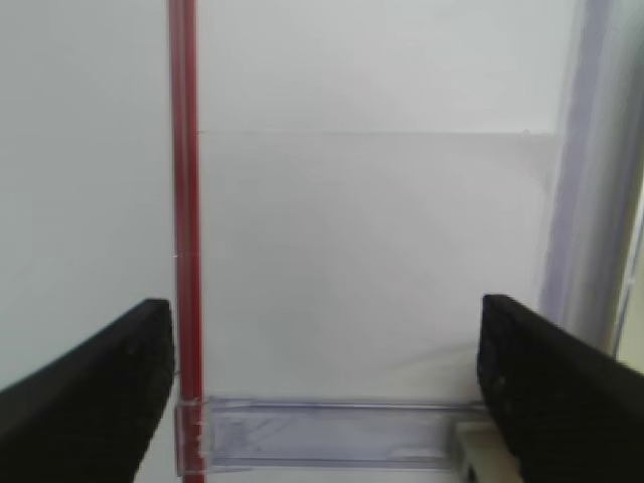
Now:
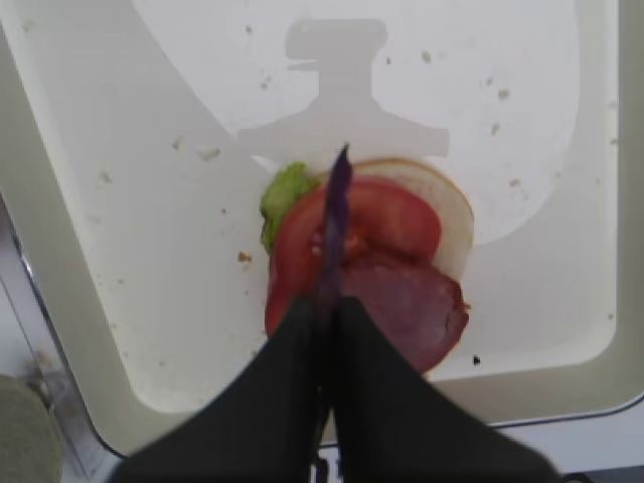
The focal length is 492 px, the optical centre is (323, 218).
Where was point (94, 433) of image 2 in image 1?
out of view
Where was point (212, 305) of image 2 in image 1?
out of view
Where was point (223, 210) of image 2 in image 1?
out of view
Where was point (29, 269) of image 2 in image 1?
out of view
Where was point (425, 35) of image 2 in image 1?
out of view
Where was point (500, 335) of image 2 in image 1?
out of view
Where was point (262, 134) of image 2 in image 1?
out of view
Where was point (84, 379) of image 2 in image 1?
out of view
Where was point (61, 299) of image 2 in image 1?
out of view
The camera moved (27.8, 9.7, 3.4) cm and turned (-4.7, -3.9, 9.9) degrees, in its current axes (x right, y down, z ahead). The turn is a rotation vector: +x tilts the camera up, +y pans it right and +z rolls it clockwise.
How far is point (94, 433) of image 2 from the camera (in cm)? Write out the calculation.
Match in image 1: out of view, so can't triangulate
Estimated depth ≈ 23.2 cm
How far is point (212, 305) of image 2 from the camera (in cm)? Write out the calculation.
Match in image 1: out of view, so can't triangulate
Estimated depth ≈ 23.0 cm
